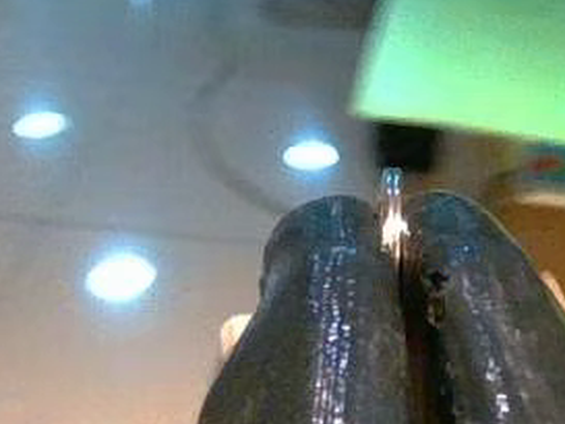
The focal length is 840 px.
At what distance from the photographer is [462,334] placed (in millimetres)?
68

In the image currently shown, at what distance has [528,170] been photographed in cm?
63.9

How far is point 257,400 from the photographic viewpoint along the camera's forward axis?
0.063 meters

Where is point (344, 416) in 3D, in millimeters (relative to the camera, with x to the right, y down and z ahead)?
(4, 14, 60)

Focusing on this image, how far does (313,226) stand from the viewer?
0.260 ft

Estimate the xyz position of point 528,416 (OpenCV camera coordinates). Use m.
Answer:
(0.018, 0.015, 0.061)

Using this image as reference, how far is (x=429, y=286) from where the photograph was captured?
0.243 feet

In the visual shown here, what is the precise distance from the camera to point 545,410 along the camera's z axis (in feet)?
0.200

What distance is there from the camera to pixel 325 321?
0.066 metres

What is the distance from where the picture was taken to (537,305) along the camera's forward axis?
2.72 inches

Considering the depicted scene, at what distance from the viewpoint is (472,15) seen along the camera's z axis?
812mm
